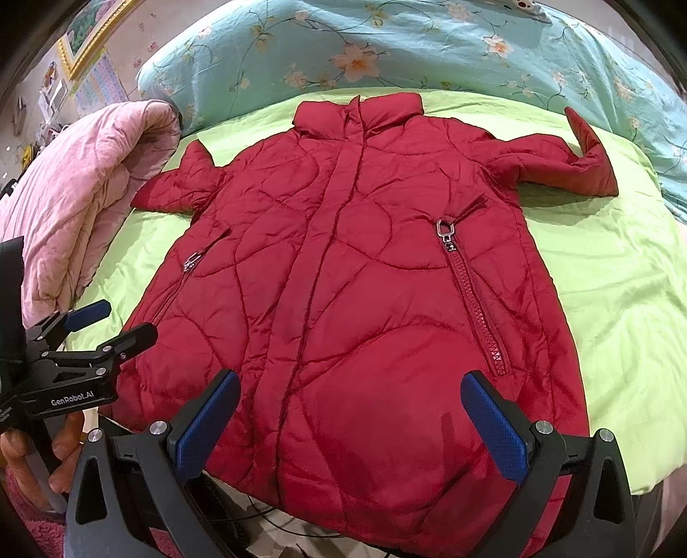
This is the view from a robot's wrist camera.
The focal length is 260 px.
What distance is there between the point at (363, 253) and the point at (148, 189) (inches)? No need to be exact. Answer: 25 inches
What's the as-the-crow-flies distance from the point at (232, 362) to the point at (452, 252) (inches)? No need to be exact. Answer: 9 inches
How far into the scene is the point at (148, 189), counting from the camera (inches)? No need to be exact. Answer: 20 inches
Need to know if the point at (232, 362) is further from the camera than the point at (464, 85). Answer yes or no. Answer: No
